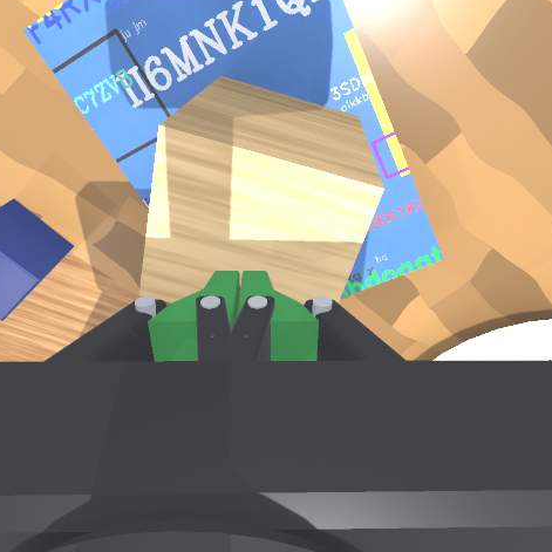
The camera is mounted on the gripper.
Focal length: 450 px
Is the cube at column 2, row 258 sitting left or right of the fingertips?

left

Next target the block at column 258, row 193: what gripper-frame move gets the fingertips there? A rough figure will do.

5 millimetres right, 25 millimetres up, 15 millimetres forward

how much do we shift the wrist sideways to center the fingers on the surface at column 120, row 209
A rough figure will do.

80 millimetres left

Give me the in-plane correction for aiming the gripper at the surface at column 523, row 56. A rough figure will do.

123 millimetres right, 51 millimetres up

